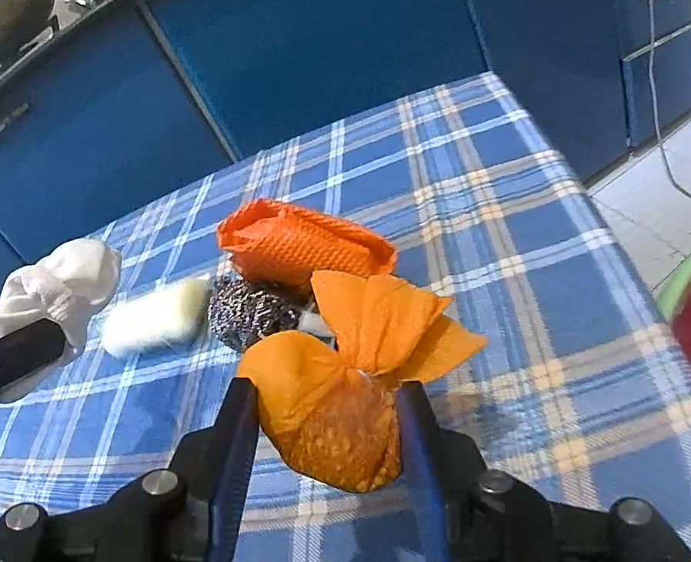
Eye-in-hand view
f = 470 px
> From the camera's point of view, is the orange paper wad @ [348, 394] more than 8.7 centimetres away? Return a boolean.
true
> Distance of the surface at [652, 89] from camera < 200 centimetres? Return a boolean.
true
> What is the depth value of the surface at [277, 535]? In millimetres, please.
approx. 177 millimetres
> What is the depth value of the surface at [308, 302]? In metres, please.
approx. 0.242 metres
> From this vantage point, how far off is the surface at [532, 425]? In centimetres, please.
approx. 16.7 centimetres
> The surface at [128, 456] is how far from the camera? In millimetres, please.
approx. 244 millimetres
